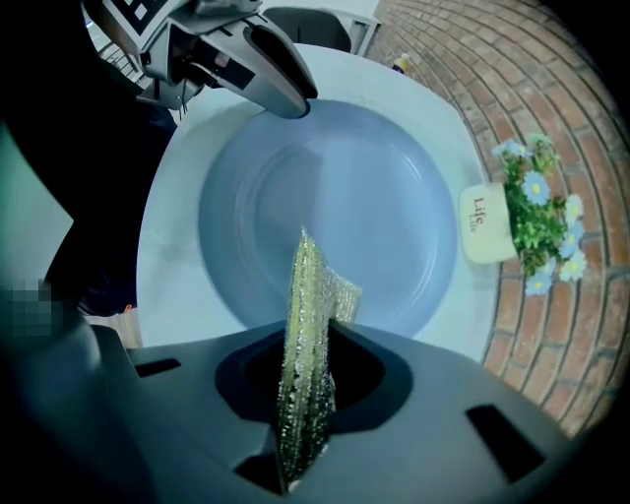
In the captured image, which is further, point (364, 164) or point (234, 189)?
point (364, 164)

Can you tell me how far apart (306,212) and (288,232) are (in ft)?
0.083

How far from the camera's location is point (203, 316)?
12.8 cm

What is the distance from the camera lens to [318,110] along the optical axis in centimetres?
12.1

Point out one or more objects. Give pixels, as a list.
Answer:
- scrubber (302,394)

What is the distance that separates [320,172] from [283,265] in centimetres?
9.7

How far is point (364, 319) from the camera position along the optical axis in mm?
125

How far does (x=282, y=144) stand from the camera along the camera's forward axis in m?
0.130

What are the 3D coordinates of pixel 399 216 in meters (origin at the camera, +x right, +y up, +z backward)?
(0.090, 0.036, -0.148)

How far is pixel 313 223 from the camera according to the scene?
0.135 metres

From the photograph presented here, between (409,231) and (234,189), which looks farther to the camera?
(409,231)

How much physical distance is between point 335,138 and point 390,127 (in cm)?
6.5

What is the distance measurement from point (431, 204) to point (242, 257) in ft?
0.681

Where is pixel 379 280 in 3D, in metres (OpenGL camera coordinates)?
(0.061, -0.030, -0.136)

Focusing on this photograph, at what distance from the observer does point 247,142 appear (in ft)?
0.403

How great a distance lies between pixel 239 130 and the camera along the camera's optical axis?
13.0 centimetres

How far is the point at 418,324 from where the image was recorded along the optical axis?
0.114 meters
